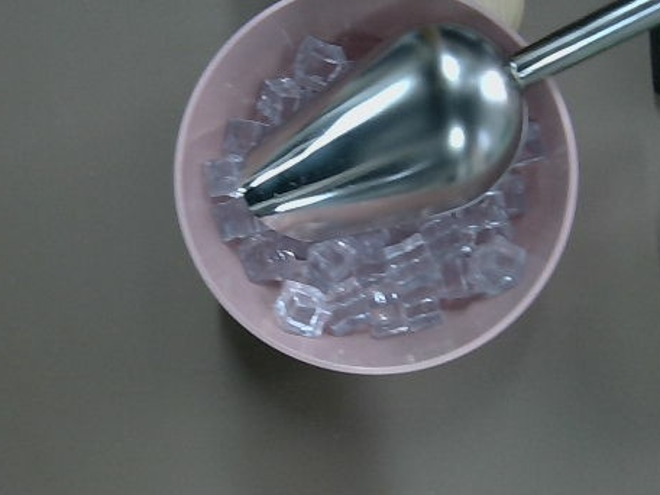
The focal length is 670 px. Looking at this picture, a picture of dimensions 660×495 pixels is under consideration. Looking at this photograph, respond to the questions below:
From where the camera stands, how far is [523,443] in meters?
0.405

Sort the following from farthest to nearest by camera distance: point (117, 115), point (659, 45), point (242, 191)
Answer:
point (117, 115) > point (659, 45) > point (242, 191)

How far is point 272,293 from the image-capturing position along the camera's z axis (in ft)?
1.212

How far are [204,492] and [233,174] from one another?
0.205 meters

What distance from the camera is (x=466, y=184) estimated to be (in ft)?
1.086

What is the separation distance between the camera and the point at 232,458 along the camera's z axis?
421mm

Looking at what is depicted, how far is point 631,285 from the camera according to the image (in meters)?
0.407

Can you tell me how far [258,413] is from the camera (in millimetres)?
422

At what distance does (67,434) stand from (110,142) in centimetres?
19.3

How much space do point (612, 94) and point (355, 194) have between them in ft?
0.642

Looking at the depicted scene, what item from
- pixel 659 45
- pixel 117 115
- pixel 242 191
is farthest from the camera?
pixel 117 115

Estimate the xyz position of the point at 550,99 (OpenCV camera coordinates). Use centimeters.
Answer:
(10.9, -7.3, 33.1)

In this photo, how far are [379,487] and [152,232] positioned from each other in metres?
0.217

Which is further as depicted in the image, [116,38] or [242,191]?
[116,38]

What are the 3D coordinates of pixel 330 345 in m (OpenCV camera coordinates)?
(0.000, 0.052, 0.358)

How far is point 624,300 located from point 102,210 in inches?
13.27

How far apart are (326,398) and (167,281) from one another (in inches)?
5.02

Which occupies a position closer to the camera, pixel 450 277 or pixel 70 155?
pixel 450 277

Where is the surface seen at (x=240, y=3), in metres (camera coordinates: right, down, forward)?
(-0.059, -0.162, 0.447)

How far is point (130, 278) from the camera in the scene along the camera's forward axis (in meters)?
0.438

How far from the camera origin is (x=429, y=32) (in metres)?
0.320

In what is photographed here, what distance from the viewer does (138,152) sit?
44.5cm

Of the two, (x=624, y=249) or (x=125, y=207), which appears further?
(x=125, y=207)
